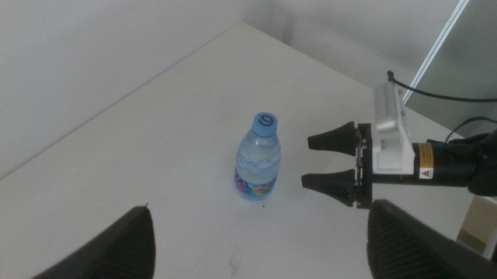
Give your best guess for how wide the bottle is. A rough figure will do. 6 cm.
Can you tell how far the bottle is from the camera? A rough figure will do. 48 cm.
